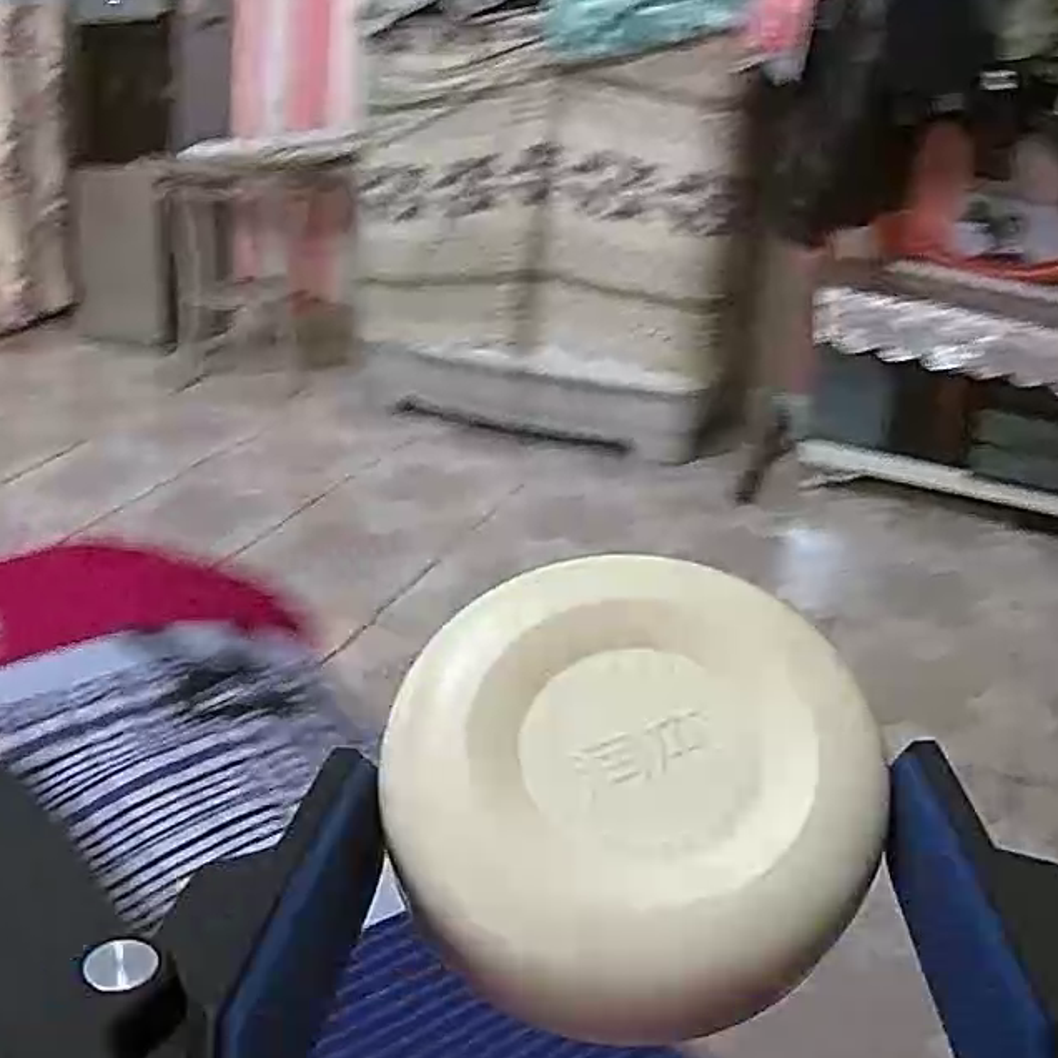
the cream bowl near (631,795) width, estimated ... 0.056 meters
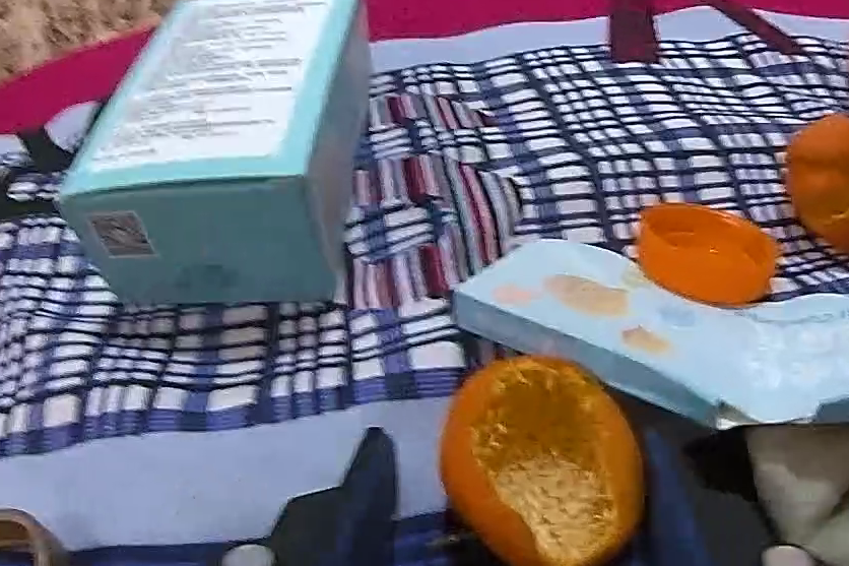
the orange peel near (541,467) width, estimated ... 0.042 meters
